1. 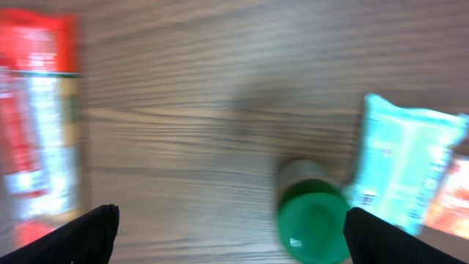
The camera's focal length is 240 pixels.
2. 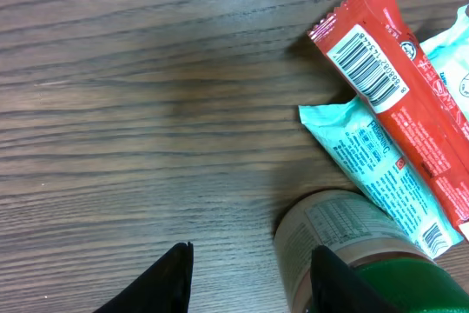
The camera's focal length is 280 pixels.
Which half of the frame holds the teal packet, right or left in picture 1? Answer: right
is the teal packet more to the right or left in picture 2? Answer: right
